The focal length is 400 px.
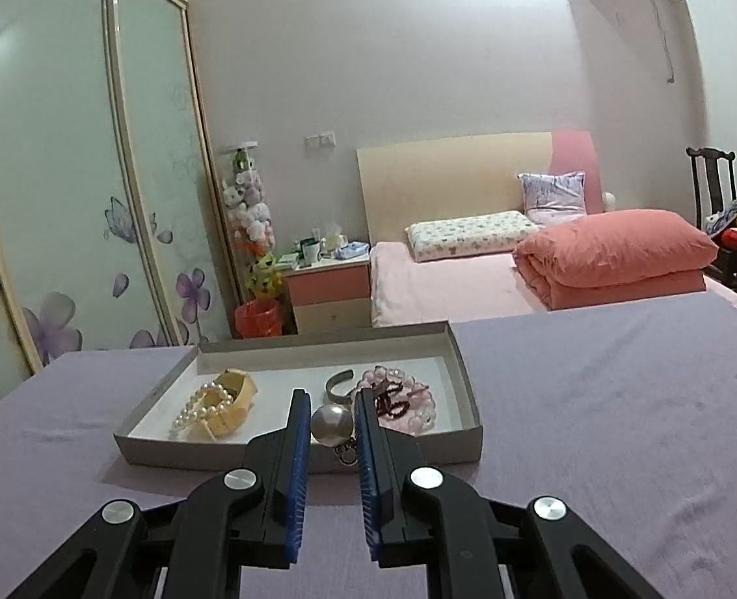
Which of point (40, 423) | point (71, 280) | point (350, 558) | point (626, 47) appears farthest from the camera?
point (626, 47)

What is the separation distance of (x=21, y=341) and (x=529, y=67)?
8.953ft

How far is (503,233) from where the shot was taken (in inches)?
72.48

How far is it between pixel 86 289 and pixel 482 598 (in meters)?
1.461

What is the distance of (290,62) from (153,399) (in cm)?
224.6

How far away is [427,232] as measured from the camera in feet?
6.643

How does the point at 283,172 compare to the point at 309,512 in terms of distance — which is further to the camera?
the point at 283,172

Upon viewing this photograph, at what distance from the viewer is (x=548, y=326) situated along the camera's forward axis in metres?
0.483

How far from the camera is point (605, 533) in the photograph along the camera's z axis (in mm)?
193

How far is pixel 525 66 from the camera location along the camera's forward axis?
1999 mm

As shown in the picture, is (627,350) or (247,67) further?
(247,67)

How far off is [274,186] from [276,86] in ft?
2.036

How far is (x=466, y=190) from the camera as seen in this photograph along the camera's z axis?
7.199ft

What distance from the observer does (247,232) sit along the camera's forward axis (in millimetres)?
2164

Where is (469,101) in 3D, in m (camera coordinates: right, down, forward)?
(0.607, -1.149, 2.091)

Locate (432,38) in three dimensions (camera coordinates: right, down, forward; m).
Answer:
(0.409, -1.518, 1.973)

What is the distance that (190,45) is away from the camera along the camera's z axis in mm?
1968

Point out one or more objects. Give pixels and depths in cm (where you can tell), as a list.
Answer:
- cream bangle [240,389]
- pearl earring [332,423]: 11.5 cm
- silver cuff [335,381]: 42.3 cm
- pearl bracelet [203,409]
- tray [330,460]
